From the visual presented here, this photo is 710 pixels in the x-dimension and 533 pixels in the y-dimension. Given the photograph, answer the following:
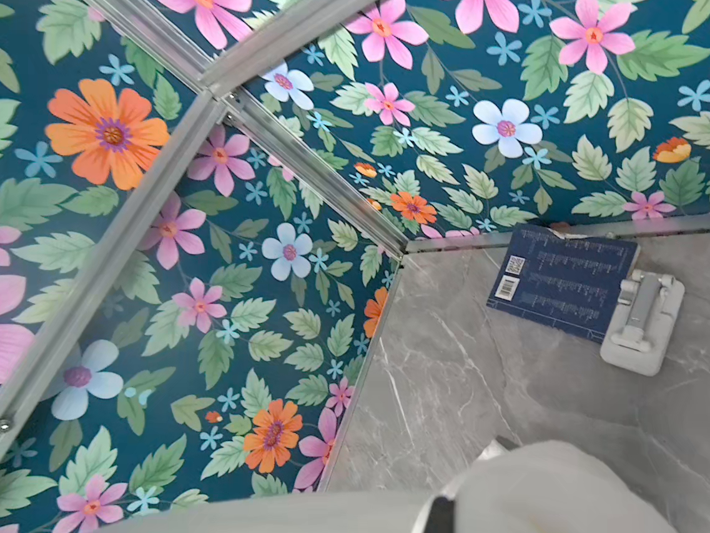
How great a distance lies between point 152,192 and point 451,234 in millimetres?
449

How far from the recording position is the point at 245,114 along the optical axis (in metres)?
0.664

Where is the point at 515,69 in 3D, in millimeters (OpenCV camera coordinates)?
(169, -194, 418)

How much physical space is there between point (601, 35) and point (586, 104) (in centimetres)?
7.6

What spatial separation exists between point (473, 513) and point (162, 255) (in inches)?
24.07

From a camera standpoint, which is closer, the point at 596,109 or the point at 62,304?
the point at 596,109

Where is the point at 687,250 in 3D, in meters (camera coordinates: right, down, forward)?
(0.391, -0.019, 0.423)

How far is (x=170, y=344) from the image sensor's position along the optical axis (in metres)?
0.634

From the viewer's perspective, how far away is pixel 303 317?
757mm

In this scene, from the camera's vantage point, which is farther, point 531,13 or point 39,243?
point 39,243

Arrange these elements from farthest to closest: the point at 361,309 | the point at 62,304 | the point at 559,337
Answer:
the point at 361,309, the point at 62,304, the point at 559,337

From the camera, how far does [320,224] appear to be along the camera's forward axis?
779 mm

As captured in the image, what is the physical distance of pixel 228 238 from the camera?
0.681 m

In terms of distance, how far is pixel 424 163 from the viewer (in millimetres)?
615

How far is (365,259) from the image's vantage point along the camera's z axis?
841 mm

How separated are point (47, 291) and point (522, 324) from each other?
561mm

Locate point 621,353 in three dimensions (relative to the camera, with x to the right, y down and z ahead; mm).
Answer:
(296, 91, 414)

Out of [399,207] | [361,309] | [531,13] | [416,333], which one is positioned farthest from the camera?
[361,309]

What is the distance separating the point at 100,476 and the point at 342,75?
1.769ft

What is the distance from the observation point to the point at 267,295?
71.8cm

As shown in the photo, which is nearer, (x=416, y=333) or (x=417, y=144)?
(x=417, y=144)

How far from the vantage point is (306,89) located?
23.33 inches

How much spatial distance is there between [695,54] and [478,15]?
0.199m
